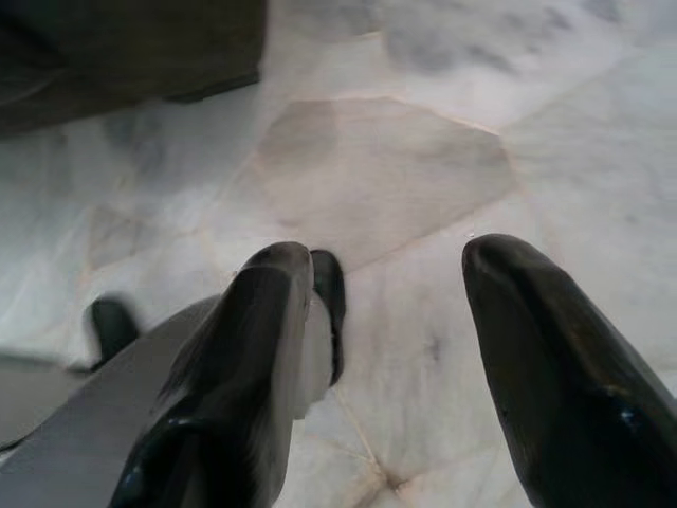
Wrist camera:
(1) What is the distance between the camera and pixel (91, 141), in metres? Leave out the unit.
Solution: 0.639
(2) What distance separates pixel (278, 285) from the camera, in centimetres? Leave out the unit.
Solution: 7.3
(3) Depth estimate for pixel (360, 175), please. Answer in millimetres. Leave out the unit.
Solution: 622
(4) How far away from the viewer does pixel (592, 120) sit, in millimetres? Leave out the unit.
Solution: 609
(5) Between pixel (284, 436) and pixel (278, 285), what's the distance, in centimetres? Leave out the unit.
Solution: 2.4
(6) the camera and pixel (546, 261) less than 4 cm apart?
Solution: No
